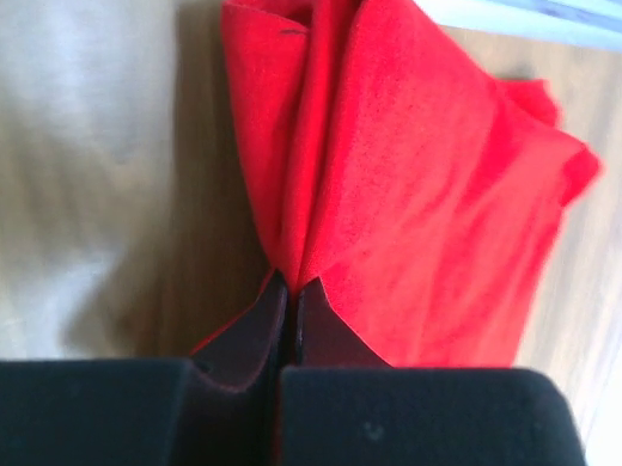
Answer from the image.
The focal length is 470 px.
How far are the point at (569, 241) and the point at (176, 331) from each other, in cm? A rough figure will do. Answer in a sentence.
The direct distance between the point at (569, 241) and the point at (176, 331) works out to 33 cm.

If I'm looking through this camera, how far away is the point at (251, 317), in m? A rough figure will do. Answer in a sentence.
The point at (251, 317) appears at a camera distance of 0.10 m.

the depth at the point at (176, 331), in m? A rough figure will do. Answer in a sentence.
In camera coordinates, the point at (176, 331) has a depth of 0.18 m.

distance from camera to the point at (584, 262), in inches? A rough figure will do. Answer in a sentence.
From the lens, the point at (584, 262) is about 16 in away.

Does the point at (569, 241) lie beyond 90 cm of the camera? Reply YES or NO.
NO

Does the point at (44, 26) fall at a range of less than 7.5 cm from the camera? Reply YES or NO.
NO

